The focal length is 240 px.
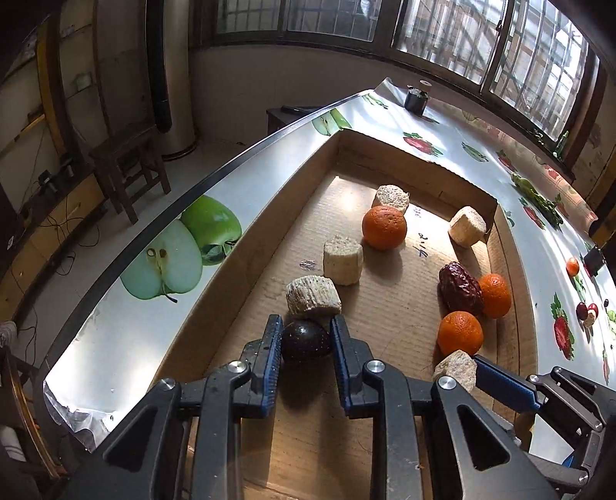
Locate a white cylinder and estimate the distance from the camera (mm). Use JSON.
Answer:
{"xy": [173, 77], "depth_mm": 1041}

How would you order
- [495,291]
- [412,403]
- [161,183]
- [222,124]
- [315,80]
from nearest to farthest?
[412,403]
[495,291]
[315,80]
[161,183]
[222,124]

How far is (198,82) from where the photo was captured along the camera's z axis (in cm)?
127.9

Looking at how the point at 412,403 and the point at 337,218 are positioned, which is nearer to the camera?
the point at 412,403

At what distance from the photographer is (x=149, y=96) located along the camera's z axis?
1073 mm

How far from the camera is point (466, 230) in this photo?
0.178 m

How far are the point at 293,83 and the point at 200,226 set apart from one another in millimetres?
1440

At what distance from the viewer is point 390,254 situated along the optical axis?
17.4 centimetres

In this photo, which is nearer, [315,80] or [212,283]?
[212,283]

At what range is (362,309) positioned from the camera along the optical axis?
0.144 metres

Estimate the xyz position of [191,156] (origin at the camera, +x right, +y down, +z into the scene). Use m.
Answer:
(-0.893, -0.794, 1.552)

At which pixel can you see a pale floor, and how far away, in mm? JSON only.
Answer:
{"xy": [115, 230], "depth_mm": 1059}

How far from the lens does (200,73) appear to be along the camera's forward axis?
1.217 metres

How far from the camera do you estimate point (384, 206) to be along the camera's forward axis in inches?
6.53

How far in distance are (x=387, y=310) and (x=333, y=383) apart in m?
0.059

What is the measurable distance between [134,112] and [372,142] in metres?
1.781

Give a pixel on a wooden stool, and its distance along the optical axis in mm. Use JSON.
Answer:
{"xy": [127, 157], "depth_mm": 1115}

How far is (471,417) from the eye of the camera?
0.157 ft

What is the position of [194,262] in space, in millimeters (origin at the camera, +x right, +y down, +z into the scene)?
(-73, 2, 141)

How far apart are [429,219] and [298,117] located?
3.388 feet
